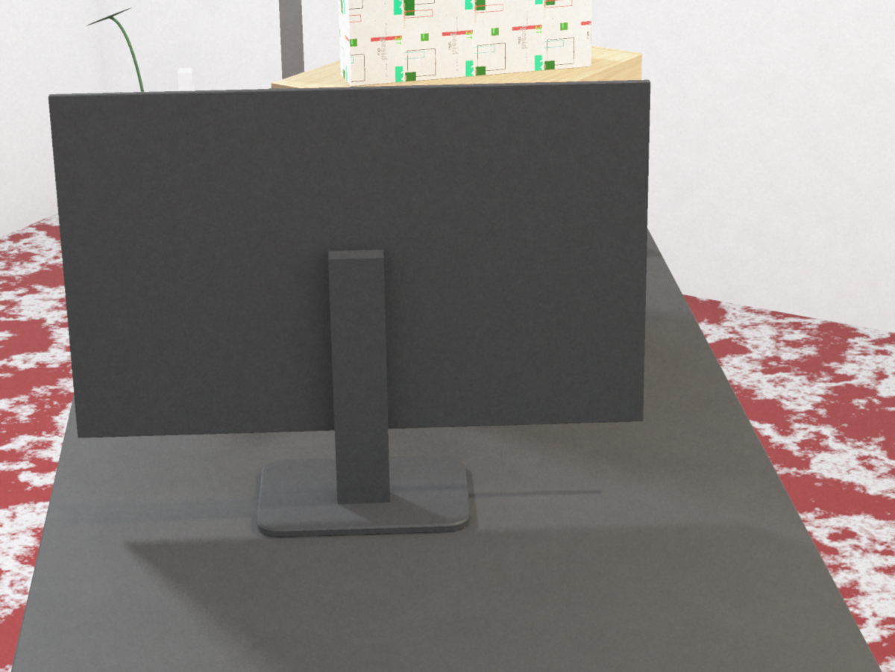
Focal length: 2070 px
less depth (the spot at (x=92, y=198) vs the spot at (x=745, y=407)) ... The spot at (x=92, y=198).
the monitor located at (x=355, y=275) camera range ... 6.8 ft.
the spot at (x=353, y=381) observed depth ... 6.9 ft.
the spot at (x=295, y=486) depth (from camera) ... 7.2 ft.
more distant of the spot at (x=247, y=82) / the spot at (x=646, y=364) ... The spot at (x=247, y=82).
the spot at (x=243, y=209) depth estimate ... 6.8 ft.
